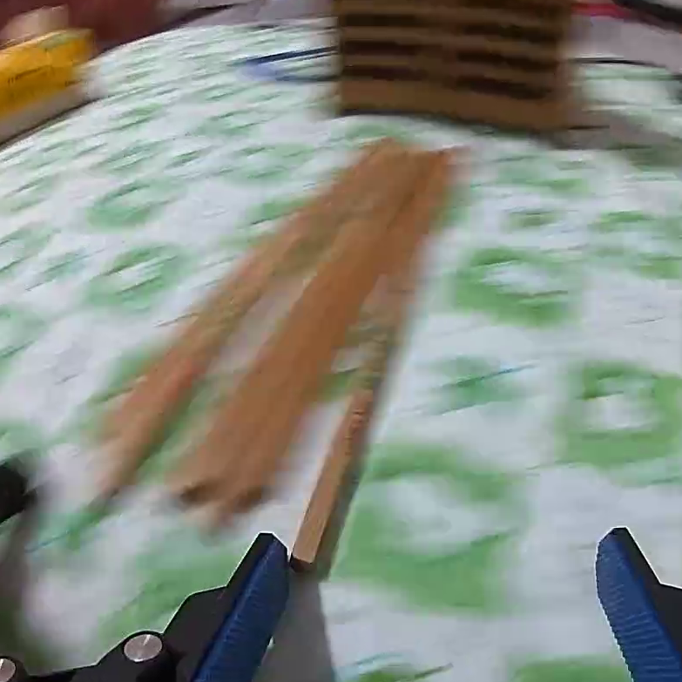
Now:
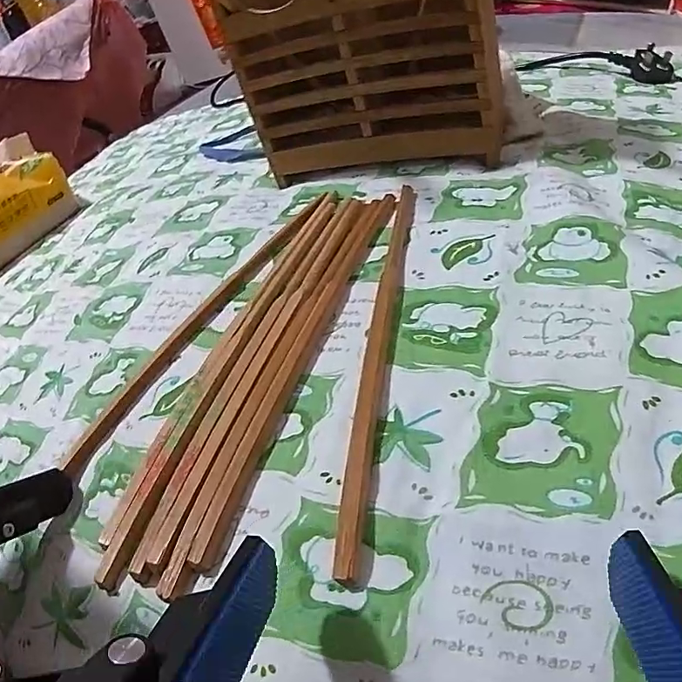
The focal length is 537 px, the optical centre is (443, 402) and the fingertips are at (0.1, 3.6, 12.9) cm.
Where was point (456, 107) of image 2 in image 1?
[533, 80]
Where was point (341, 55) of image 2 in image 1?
[439, 0]
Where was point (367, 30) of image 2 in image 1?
out of view
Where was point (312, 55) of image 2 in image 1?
out of view
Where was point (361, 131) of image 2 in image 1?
[437, 79]
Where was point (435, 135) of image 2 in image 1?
[508, 102]
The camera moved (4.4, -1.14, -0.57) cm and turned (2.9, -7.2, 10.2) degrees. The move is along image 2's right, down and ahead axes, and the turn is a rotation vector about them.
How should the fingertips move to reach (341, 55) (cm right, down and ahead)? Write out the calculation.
Same point in image 1: (439, 0)
Lens distortion: noticeable, but triangulation still works here
With the camera's turn undone = (439, 0) rotated by (-2.9, 7.2, -10.2) degrees = (439, 42)
Disparity in x = 439 - 341 = 98 px
Pixels from centre = 439 - 443 = -4 px
Depth = (focal length * move right - pixels from centre * move ahead) / disparity = (537 * 4.4 - (-4) * (-0.57)) / 98 = (2362.8 - 2.28) / 98 = 2360.52 / 98 = 24.1 cm
Right of the camera ~ -5.5 cm
Down from the camera ~ -18.6 cm
From the fingertips = (right, down, depth) - fingertips = (-5.5, -18.6, 24.1) - (0.1, 3.6, 12.9) = (-5.6, -22.2, 11.2) cm
Would closing now pinch that exact spot? no
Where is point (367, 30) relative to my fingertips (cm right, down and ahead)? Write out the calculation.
Same point in image 1: out of view, so can't triangulate
Estimated depth ~ 22.6 cm
Right of the camera ~ -3.9 cm
Down from the camera ~ -19.2 cm
From the fingertips = (right, down, depth) - fingertips = (-3.9, -19.2, 22.6) - (0.1, 3.6, 12.9) = (-4.0, -22.8, 9.7) cm
Would closing now pinch that exact spot? no
